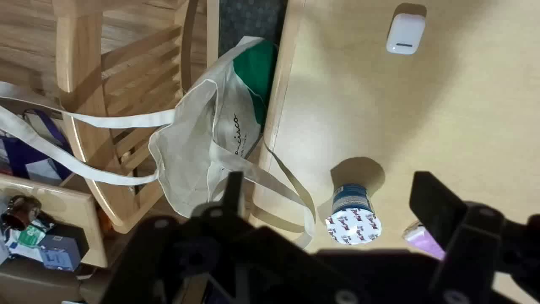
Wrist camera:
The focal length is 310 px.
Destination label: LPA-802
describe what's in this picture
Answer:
A wrist or gripper camera view over a light wooden table with a small white case, a small jar-like container with a patterned top and a purple item, next to a wooden chair and a cream tote bag with a green patch.
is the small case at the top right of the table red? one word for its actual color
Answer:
White
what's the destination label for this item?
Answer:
It's LPA-802
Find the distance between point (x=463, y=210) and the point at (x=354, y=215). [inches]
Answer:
roughly 17in
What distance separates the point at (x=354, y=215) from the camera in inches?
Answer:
roughly 22in
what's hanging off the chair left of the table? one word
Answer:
Bag
